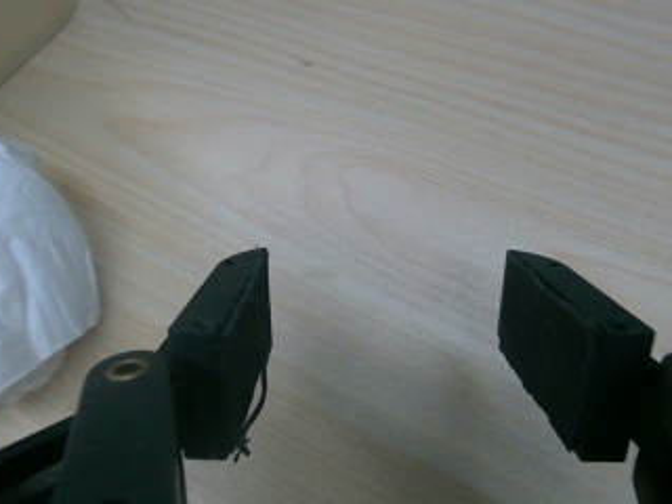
[request] Need to know if the spot at column 616, row 337 is further from the camera than the spot at column 511, row 181.
[a] Yes [b] No
[reply] b
[request] What's the depth to the spot at column 549, row 183?
[a] 14.5 centimetres [b] 7.5 centimetres
[reply] a
[request] depth from camera for the spot at column 299, row 242
[a] 13.9 centimetres [b] 19.9 centimetres
[reply] a
[request] Compute the depth of the spot at column 599, row 221 in camera coordinates.
[a] 22.3 centimetres [b] 13.8 centimetres
[reply] b
[request] At what distance from the camera does the spot at column 444, row 391 appear?
[a] 6.1 centimetres [b] 11.7 centimetres [c] 3.2 centimetres
[reply] b
